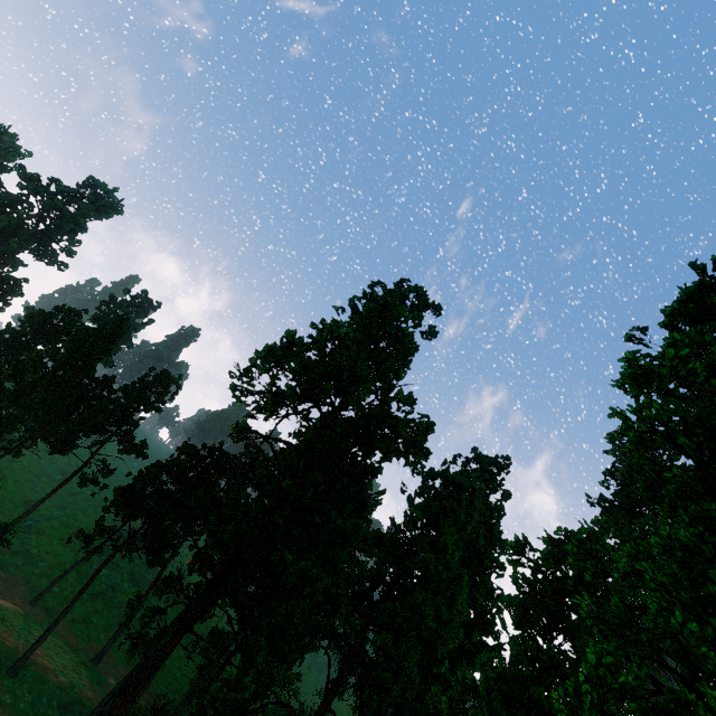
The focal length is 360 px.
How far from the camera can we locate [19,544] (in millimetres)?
50125

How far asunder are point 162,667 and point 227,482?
25629 millimetres

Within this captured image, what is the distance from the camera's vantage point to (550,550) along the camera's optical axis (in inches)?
553

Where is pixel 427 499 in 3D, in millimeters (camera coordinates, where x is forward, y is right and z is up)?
(25406, 4962, -10043)

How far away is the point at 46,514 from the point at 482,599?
70.7m

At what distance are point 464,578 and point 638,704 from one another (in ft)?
63.6

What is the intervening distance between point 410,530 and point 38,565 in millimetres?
55932

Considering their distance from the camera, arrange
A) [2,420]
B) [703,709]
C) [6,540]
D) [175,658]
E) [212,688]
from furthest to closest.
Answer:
[175,658], [2,420], [6,540], [212,688], [703,709]

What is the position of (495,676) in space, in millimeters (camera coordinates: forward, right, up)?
(14047, 5377, -12489)

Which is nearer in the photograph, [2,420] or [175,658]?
[2,420]

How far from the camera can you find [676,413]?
11562 mm

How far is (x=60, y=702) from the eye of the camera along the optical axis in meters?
31.1

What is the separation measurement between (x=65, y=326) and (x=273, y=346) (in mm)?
53599

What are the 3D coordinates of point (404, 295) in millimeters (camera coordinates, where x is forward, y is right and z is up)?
(46781, 6067, 8114)

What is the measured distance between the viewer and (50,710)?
29781mm

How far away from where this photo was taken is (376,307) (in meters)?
41.9

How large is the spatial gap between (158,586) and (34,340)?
55.9 metres

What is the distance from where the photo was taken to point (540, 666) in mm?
14375

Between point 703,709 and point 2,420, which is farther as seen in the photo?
point 2,420

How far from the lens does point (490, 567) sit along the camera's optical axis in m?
35.8

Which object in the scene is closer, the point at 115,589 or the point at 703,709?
the point at 703,709

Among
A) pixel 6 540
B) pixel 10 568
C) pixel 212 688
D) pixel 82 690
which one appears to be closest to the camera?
pixel 212 688

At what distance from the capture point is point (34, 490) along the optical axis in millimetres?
65188
